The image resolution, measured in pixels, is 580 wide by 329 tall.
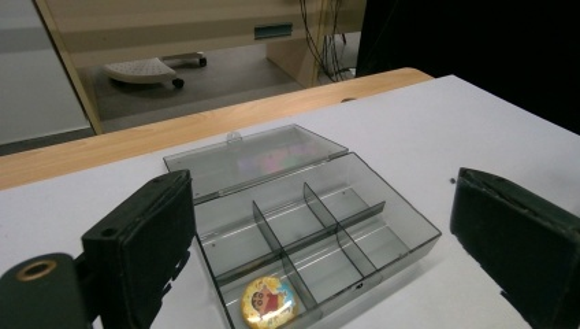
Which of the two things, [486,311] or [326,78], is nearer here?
[486,311]

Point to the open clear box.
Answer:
(301, 220)

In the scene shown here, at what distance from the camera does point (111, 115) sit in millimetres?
1566

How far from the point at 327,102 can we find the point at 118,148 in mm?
341

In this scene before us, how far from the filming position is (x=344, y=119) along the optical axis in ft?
1.491

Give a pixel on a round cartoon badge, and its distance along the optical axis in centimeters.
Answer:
[268,303], 23.2 centimeters

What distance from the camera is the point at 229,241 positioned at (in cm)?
27.5

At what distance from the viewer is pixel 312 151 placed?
37.2cm

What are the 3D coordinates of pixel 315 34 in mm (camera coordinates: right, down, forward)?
(139, -723, 1652)

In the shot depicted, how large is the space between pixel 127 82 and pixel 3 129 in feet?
2.522

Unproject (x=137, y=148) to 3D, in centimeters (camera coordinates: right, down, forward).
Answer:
(-20.9, -2.2, 40.5)

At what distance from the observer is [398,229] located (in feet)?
0.953

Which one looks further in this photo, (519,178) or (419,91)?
(419,91)

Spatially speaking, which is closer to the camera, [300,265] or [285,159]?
[300,265]

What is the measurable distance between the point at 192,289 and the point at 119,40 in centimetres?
131.1

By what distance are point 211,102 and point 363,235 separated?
5.255 ft

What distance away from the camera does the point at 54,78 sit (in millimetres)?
1165

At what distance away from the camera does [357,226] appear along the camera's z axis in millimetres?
300

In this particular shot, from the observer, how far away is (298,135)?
40.9 cm
